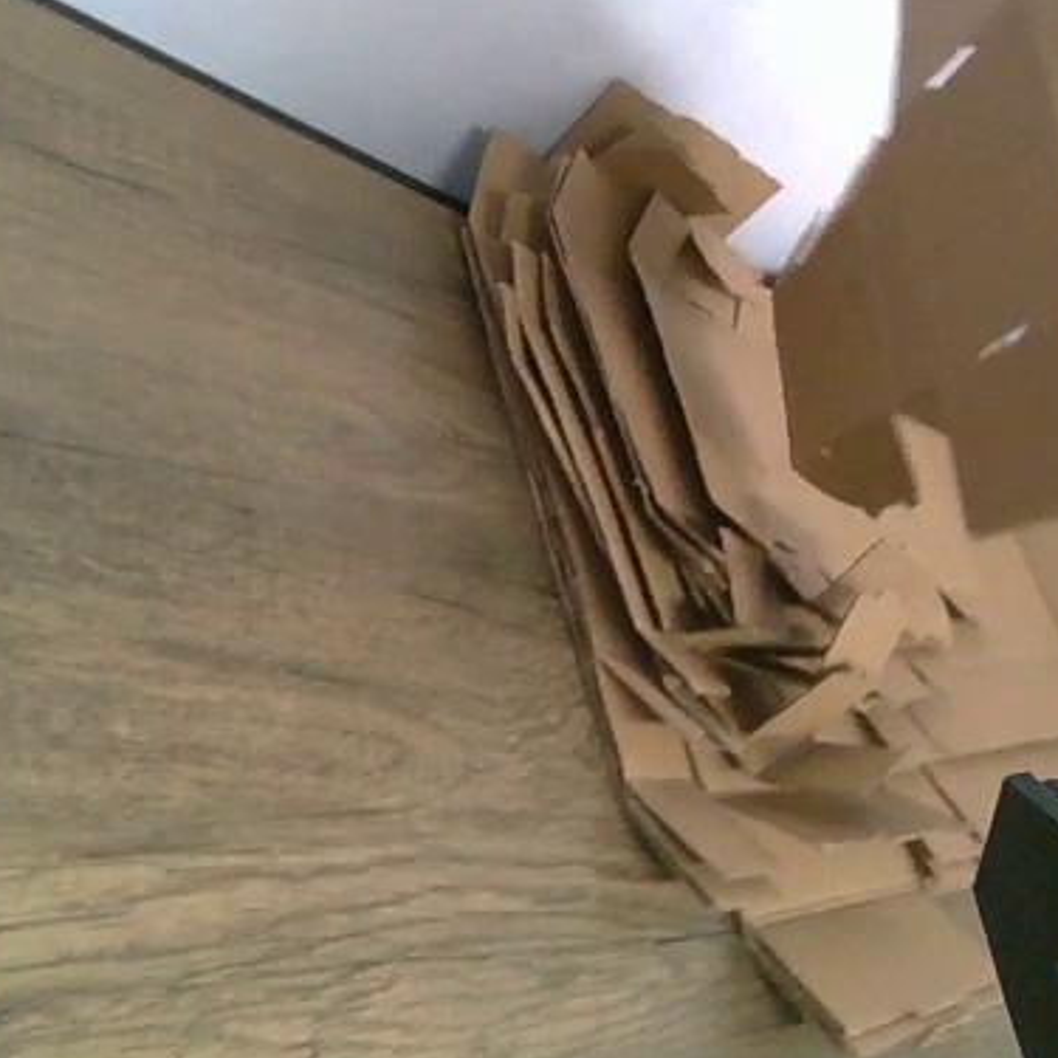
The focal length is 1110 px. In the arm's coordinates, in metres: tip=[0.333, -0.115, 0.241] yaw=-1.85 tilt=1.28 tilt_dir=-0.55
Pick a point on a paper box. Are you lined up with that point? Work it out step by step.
Paper box: pixel (1008, 283)
Going straight down, the gripper lands: left of the image
Offset right in the image ≈ 0.220 m
Offset up in the image ≈ 0.242 m
Image right, in the arm's axes = (cos(yaw), sin(yaw)) = (cos(-1.85), sin(-1.85)) = (-0.276, -0.961)
Image up, in the arm's axes = (-sin(yaw), cos(yaw)) = (0.961, -0.276)
Move = offset right · image right + offset up · image up = 0.220 · (-0.276, -0.961) + 0.242 · (0.961, -0.276) = (0.172, -0.278) m
New position = tip + move = (0.333, -0.115) + (0.172, -0.278) = (0.505, -0.393) m
Length of the move = √(0.172² + (-0.278)²) = 0.327 m
Lined up (within 0.02 m)? 0.327 ≥ 0.02, so no
